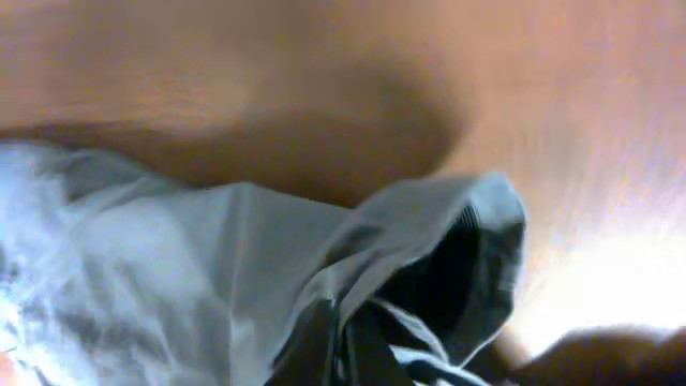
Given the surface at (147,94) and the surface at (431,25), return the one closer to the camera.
The surface at (431,25).
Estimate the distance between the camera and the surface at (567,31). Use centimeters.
16 centimetres.
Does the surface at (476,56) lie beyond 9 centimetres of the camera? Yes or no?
Yes.
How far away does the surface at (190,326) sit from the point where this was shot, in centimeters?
26 centimetres.
